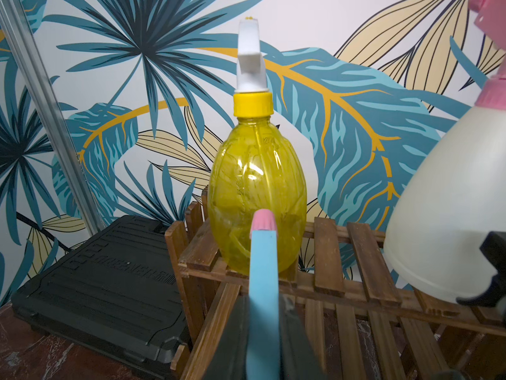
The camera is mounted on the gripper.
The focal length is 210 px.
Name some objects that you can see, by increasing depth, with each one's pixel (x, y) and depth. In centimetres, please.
- yellow spray bottle: [256, 168], 15.6 cm
- black plastic case: [116, 296], 39.4 cm

